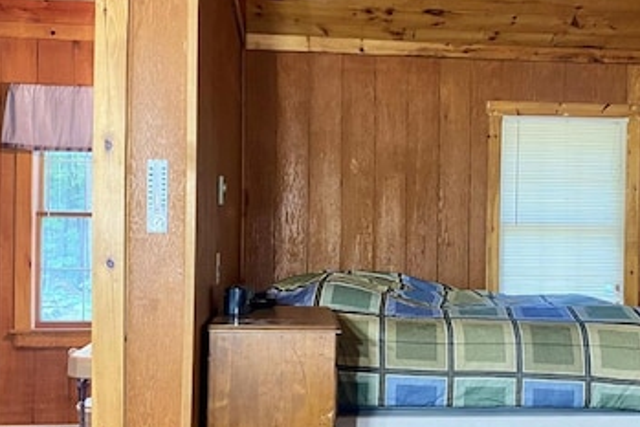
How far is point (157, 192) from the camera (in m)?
2.131
